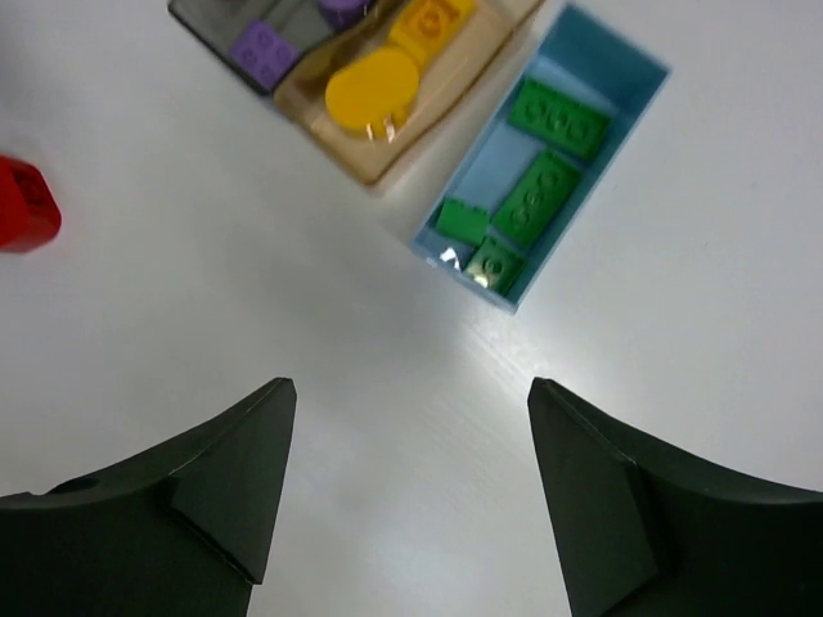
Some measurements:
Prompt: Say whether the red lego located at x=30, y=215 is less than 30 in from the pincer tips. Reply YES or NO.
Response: YES

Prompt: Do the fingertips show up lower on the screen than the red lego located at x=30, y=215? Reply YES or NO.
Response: YES

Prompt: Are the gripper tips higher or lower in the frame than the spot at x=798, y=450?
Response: higher

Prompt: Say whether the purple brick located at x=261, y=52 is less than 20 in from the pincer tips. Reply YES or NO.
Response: YES

